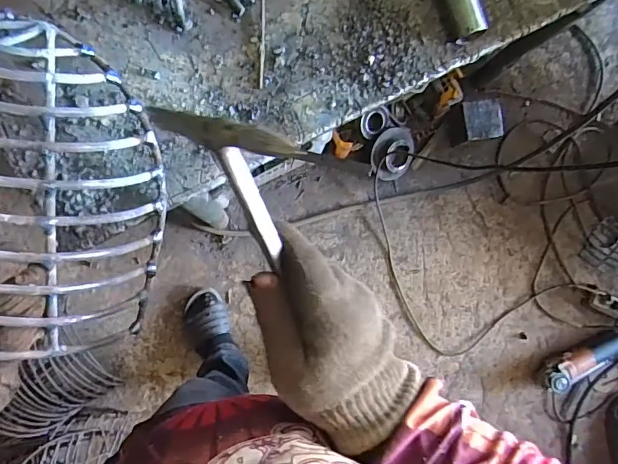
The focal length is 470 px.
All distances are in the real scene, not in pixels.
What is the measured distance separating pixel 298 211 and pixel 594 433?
1018 millimetres

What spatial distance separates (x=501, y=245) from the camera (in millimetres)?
1270

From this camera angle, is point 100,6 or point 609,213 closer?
point 100,6

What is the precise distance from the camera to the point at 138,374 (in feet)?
3.90

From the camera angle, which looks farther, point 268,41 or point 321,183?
point 321,183

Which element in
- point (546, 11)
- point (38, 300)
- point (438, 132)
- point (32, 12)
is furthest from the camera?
point (438, 132)

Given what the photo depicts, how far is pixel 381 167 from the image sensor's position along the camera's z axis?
46.85 inches

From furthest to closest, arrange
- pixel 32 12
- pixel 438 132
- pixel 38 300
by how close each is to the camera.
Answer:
pixel 438 132
pixel 32 12
pixel 38 300

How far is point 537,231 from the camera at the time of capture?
128.8cm

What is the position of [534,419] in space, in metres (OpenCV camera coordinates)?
(0.627, 0.522, 1.307)

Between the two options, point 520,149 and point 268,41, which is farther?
point 520,149

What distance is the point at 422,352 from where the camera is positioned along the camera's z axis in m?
1.26

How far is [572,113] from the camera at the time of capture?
1.27 m

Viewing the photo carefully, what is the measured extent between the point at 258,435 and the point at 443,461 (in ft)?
0.38

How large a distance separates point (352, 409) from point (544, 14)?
1.095 ft

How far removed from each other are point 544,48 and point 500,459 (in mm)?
1288

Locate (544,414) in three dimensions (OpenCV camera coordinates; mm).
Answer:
(654, 505, 1302)

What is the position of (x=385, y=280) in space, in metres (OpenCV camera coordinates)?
(0.204, 0.131, 1.255)

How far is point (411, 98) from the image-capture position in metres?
1.20

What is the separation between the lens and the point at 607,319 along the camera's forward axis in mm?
1244

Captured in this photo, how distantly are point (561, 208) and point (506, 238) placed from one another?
0.577ft

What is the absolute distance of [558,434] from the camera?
4.227 feet

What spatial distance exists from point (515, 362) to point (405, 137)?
0.68m
